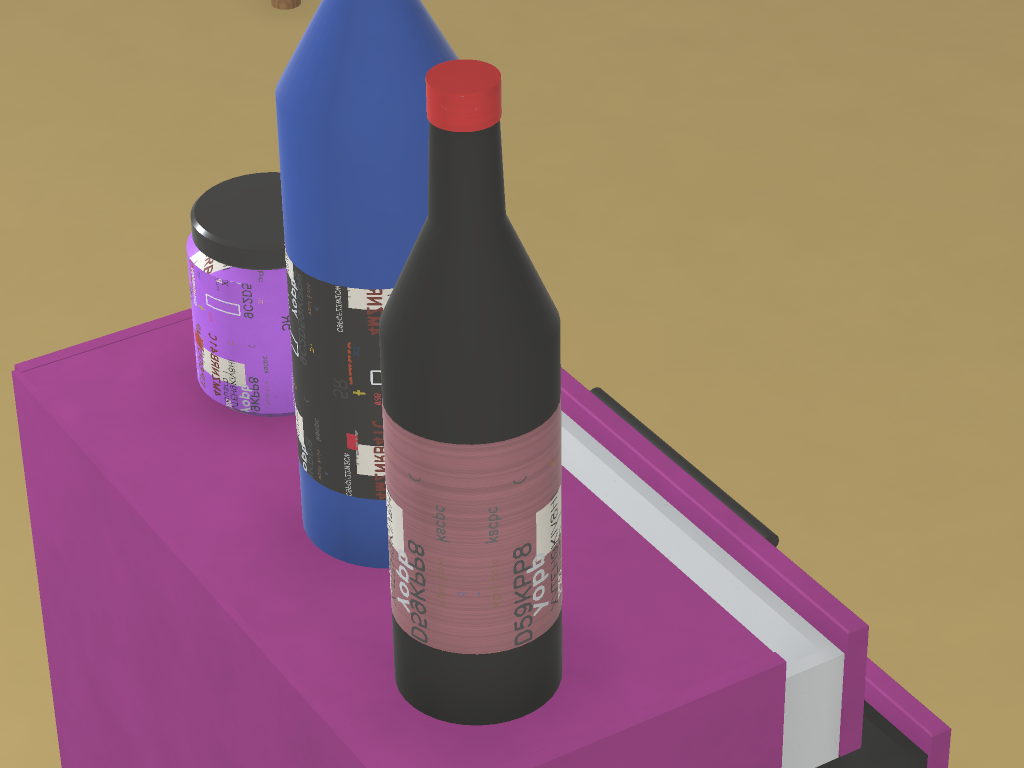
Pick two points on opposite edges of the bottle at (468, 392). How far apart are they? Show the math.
Real size ≈ 7.5 cm
Edges: (382, 393), (560, 391)
Apparent size = √((560 - 382)² + (393 - 391)²) = 178 px
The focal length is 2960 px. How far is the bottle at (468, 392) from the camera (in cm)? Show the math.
Distance from the camera = focal length · real size / apparent size = 2960 · 7.5 / 178 = 124.7 cm
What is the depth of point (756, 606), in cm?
142.7
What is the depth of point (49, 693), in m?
1.898
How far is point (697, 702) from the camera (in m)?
1.320
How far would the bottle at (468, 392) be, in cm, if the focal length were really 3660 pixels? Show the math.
Distance from the camera = focal length · real size / apparent size = 3660 · 7.5 / 178 = 154.2 cm
